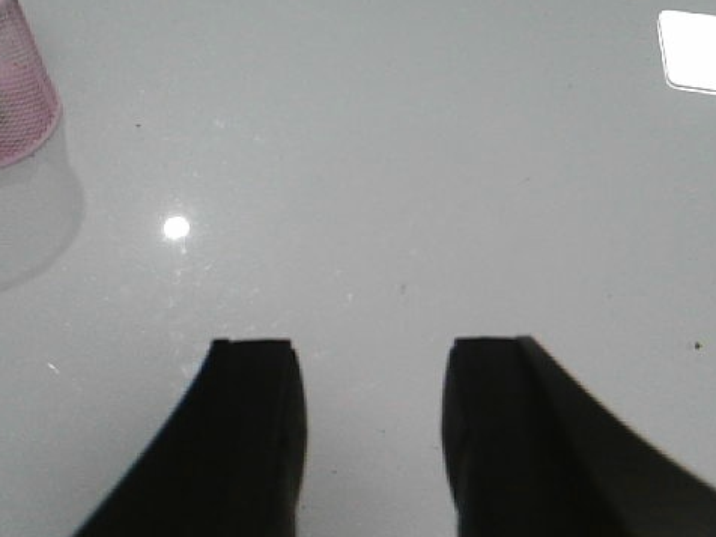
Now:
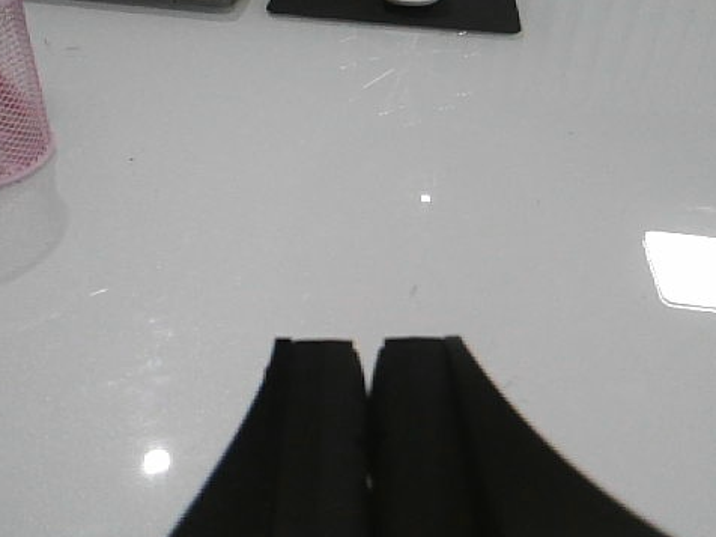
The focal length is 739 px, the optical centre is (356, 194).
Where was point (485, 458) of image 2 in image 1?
on the gripper
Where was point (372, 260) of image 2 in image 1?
[367, 251]
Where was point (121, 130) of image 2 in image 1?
[124, 82]
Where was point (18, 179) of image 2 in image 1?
[32, 151]
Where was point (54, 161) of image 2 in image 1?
[64, 126]
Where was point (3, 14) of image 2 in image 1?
out of view
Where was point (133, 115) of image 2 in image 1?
[135, 61]
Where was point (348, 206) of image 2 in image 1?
[347, 185]
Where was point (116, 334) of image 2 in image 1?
[140, 336]
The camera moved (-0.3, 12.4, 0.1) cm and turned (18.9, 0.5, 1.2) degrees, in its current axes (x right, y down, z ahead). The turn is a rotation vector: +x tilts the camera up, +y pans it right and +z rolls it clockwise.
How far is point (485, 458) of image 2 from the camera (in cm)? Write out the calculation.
Match in image 1: it moves with the camera, so can't triangulate
Depth by eye ≈ 8.2 cm
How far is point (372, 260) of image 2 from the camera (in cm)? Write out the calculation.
Match in image 1: (367, 251)
Lens distortion: small
Without the rotation = (367, 251) rotated by (-18.9, -0.5, -1.2) degrees = (365, 512)
Disparity in y = 512 - 260 = 252 px
Pixels from centre = 512 - 194 = 318 px
Depth = (focal length · move down - pixels from centre · move ahead) / disparity = (739 · 12.4 - 318 · 0.1) / 252 = (9163.6 - 31.8) / 252 = 9131.8 / 252 = 36.2 cm
